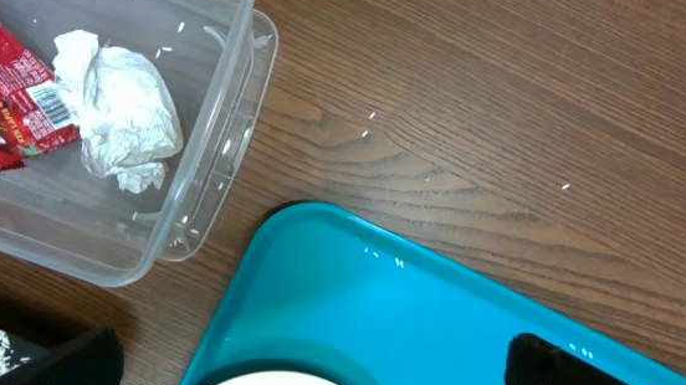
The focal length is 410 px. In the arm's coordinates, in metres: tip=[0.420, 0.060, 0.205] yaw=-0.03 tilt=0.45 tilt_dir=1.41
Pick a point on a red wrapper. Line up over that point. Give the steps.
Red wrapper: pixel (0, 81)
Going straight down, the gripper lands at: (296, 247)
Gap right in the image ≈ -0.179 m
Gap up in the image ≈ 0.104 m
Image right, in the arm's axes = (cos(yaw), sin(yaw)) = (cos(-0.03), sin(-0.03)) = (1.000, -0.030)
Image up, in the arm's axes = (-sin(yaw), cos(yaw)) = (0.030, 1.000)
Move = gap right * image right + gap up * image up = -0.179 * (1.000, -0.030) + 0.104 * (0.030, 1.000) = (-0.176, 0.109) m
Target = tip + move = (0.420, 0.060) + (-0.176, 0.109) = (0.244, 0.169) m
Length of the move = sqrt((-0.176)^2 + 0.109^2) = 0.207 m
Lined up before moving (within 0.02 m)? 0.207 >= 0.02, so no
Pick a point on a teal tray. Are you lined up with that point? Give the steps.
Teal tray: pixel (354, 309)
Going straight down, the gripper lands at: (296, 247)
Gap right in the image ≈ 0.044 m
Gap up in the image ≈ -0.047 m
Image right, in the arm's axes = (cos(yaw), sin(yaw)) = (cos(-0.03), sin(-0.03)) = (1.000, -0.030)
Image up, in the arm's axes = (-sin(yaw), cos(yaw)) = (0.030, 1.000)
Move = gap right * image right + gap up * image up = 0.044 * (1.000, -0.030) + (-0.047) * (0.030, 1.000) = (0.043, -0.048) m
Target = tip + move = (0.420, 0.060) + (0.043, -0.048) = (0.463, 0.012) m
Length of the move = sqrt(0.043^2 + (-0.048)^2) = 0.064 m
Lined up (within 0.02 m)? 0.064 >= 0.02, so no
